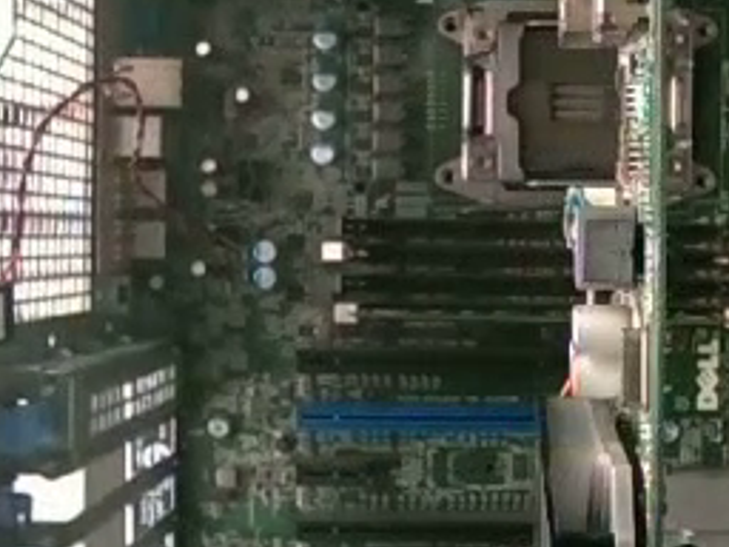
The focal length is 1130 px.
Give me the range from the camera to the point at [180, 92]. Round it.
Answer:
That's 39 cm.
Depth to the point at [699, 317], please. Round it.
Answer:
I'd say 40 cm.
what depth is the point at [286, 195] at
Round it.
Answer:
42 cm.
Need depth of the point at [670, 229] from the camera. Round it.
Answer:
About 40 cm from the camera.
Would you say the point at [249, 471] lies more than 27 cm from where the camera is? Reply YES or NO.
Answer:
YES
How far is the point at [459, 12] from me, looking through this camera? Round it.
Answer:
It's 41 cm away.
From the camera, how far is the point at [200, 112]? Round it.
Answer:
It's 42 cm away.
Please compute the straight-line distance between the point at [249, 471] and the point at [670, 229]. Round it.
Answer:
Around 18 cm, point to point.
